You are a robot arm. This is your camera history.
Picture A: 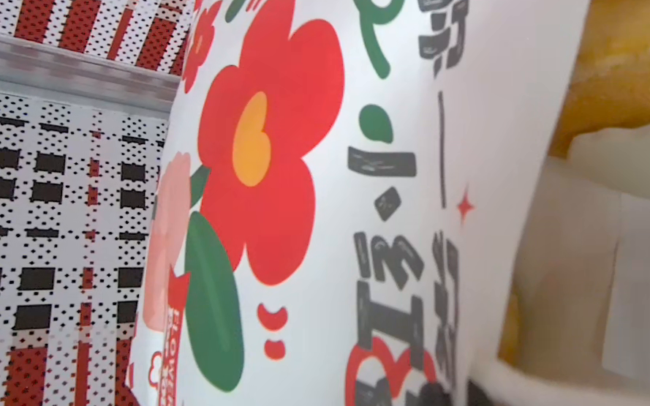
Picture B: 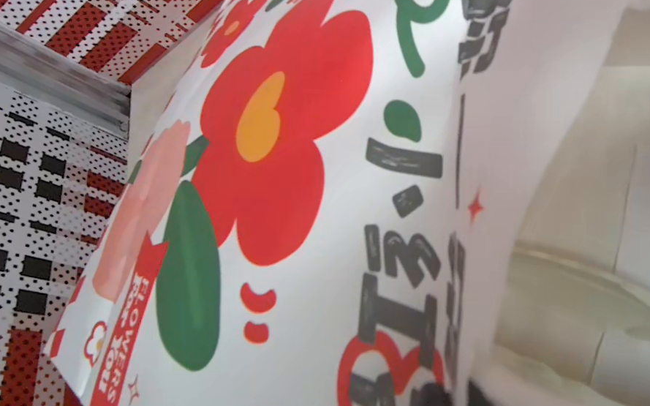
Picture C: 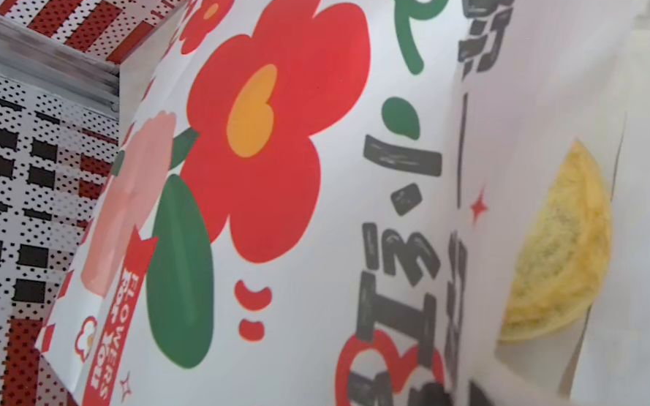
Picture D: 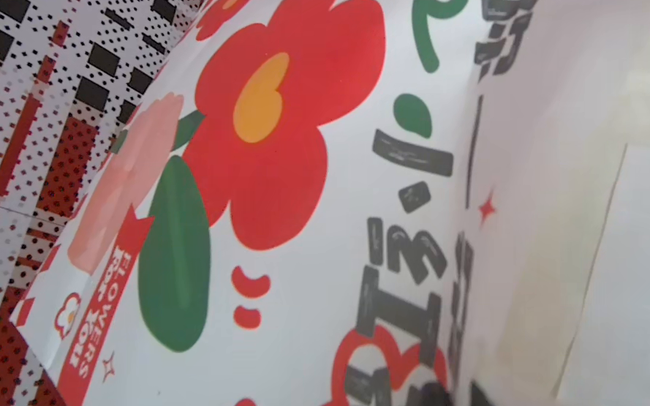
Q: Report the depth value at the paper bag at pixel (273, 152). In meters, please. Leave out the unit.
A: 0.151
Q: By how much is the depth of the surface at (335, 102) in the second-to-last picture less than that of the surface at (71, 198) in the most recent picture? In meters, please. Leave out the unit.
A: 0.256
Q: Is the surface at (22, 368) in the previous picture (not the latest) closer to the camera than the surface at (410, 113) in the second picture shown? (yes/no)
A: No
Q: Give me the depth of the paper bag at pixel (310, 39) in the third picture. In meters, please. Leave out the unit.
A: 0.165
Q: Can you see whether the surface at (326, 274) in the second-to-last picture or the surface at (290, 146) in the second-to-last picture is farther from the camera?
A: surface at (290, 146) in the second-to-last picture
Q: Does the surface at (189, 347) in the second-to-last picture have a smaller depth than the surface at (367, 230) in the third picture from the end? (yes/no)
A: No
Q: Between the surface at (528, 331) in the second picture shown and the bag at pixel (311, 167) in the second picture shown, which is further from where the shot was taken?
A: surface at (528, 331) in the second picture shown
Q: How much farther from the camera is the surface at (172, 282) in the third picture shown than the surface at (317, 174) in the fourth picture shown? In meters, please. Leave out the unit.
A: 0.046
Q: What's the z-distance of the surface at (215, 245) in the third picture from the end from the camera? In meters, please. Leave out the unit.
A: 0.190
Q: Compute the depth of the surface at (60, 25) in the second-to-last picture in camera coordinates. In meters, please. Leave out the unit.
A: 0.585
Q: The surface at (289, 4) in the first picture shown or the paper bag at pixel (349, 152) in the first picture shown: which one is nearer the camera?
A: paper bag at pixel (349, 152) in the first picture shown
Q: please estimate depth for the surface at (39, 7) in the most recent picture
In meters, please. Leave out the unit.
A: 0.408
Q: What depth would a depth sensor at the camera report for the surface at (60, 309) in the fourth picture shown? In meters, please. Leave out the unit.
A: 0.202
